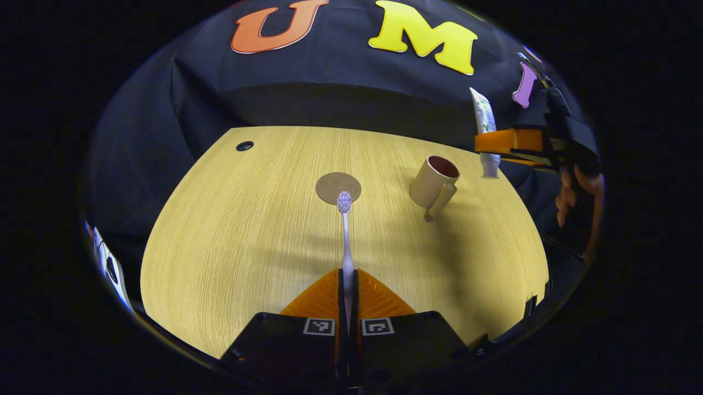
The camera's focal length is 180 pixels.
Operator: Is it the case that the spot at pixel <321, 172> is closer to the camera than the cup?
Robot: No
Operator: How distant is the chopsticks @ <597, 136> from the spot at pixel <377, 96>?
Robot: This photo doesn't show any chopsticks.
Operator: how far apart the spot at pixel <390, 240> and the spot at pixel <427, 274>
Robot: About 0.092m, straight-line.
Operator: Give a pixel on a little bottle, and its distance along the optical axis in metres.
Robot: I can't find the little bottle in this picture.
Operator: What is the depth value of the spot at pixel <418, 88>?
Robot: It's 0.425m away.
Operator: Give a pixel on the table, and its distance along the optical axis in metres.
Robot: <230, 263>, 0.209m
